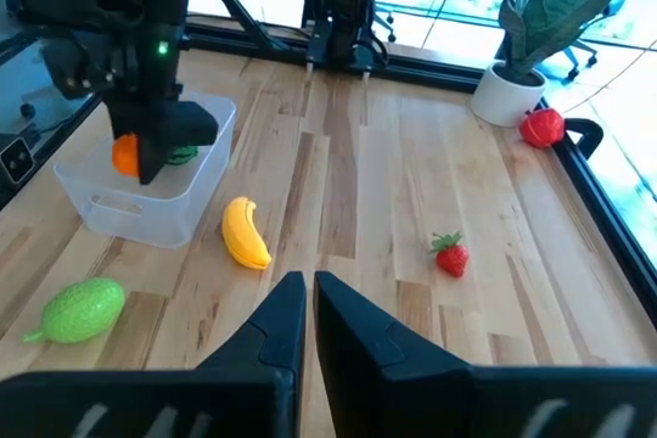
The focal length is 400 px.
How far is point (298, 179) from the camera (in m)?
0.527
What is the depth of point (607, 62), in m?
2.949
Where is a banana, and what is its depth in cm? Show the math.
Pixel: (247, 231)
Edge pixels: (232, 199), (253, 269)
Apparent size = sqrt((253 - 232)^2 + (269 - 199)^2) = 73 px
Physical size: about 8.3 cm
Depth = focal length * physical size / apparent size = 400 * 8.3 / 73 = 45.5 cm
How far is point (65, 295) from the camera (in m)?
0.327
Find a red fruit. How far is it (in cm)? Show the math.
Pixel: (543, 125)
Edge pixels: (534, 111), (551, 145)
Apparent size = sqrt((551 - 534)^2 + (145 - 111)^2) = 38 px
Physical size: about 6.0 cm
Depth = focal length * physical size / apparent size = 400 * 6.0 / 38 = 63.2 cm
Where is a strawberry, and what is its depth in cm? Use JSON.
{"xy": [450, 253], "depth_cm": 43.3}
